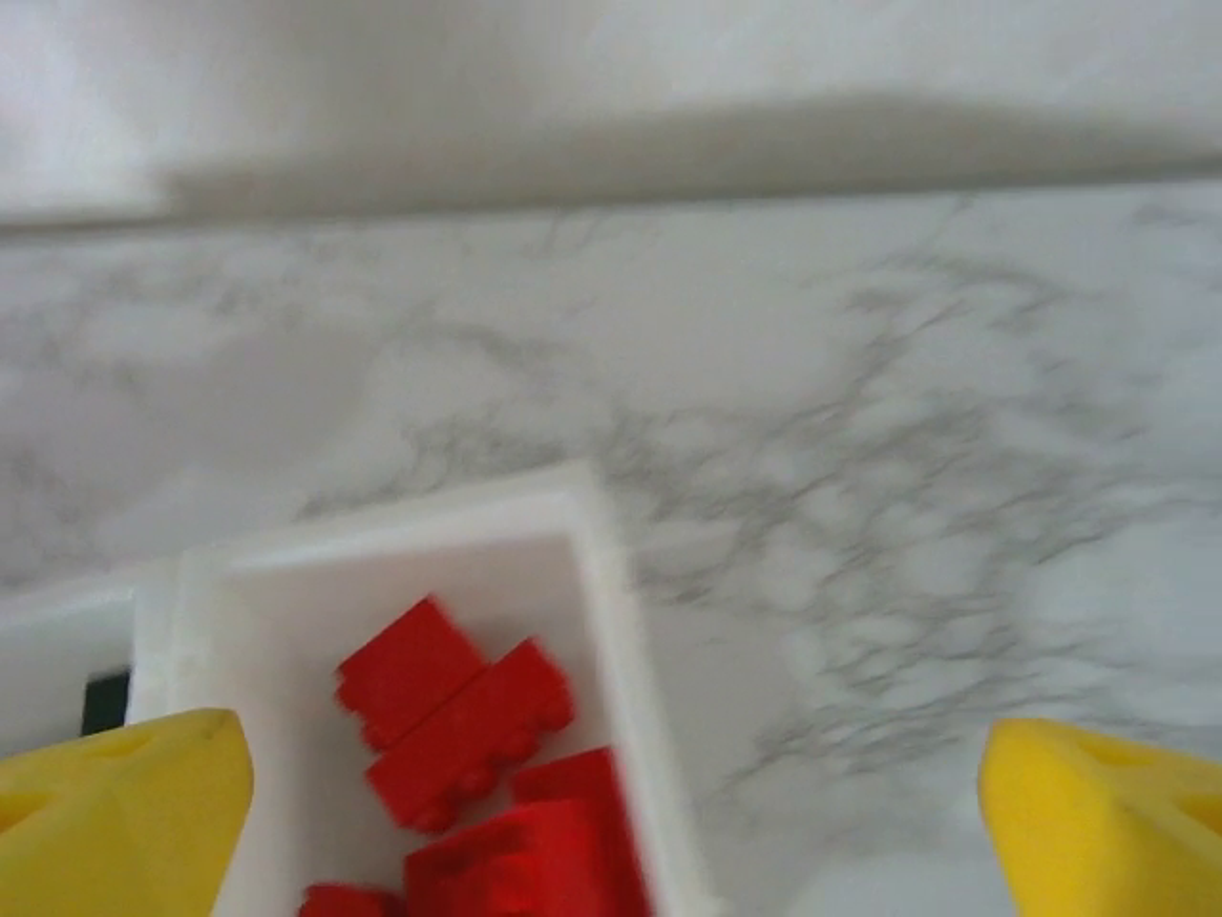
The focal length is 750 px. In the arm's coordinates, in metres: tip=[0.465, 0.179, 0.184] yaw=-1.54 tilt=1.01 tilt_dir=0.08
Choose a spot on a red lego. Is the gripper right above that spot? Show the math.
Red lego: at (443, 765)
Where the gripper would land: (646, 842)
Error right in the picture ≈ -0.061 m
Error up in the picture ≈ 0.026 m
Picture right, in the arm's axes = (cos(yaw), sin(yaw)) = (cos(-1.54), sin(-1.54)) = (0.031, -1.000)
Picture up, in the arm's axes = (-sin(yaw), cos(yaw)) = (1.000, 0.031)
Move = error right · picture right + error up · picture up = -0.061 · (0.031, -1.000) + 0.026 · (1.000, 0.031) = (0.024, 0.062) m
Goal = tip + move = (0.465, 0.179) + (0.024, 0.062) = (0.489, 0.241) m
Length of the move = √(0.024² + 0.062²) = 0.066 m
Lined up (within 0.02 m)? 0.066 ≥ 0.02, so no
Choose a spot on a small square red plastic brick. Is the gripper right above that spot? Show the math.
Small square red plastic brick: at (527, 864)
Where the gripper would land: (646, 842)
Error right in the picture ≈ -0.034 m
Error up in the picture ≈ -0.001 m
Picture right, in the arm's axes = (cos(yaw), sin(yaw)) = (cos(-1.54), sin(-1.54)) = (0.031, -1.000)
Picture up, in the arm's axes = (-sin(yaw), cos(yaw)) = (1.000, 0.031)
Move = error right · picture right + error up · picture up = -0.034 · (0.031, -1.000) + (-0.001) · (1.000, 0.031) = (-0.002, 0.034) m
Goal = tip + move = (0.465, 0.179) + (-0.002, 0.034) = (0.463, 0.213) m
Length of the move = √((-0.002)² + 0.034²) = 0.034 m
Lined up (within 0.02 m)? 0.034 ≥ 0.02, so no
